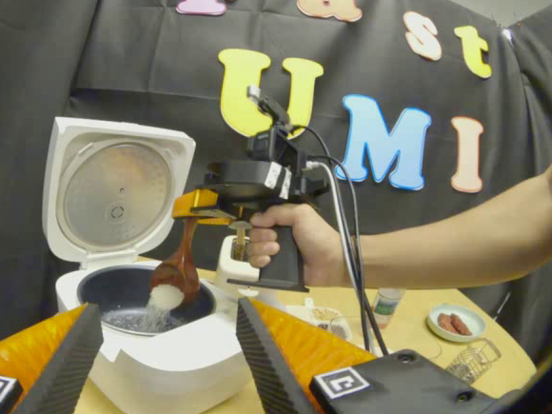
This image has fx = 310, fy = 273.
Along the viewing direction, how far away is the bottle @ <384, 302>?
~0.658 m
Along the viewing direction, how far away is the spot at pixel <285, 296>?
~0.850 m
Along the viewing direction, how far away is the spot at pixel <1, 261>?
~0.609 m
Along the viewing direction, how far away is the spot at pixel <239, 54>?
~0.922 m
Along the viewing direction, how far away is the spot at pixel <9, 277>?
~0.645 m
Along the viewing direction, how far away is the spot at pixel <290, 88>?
~0.978 m
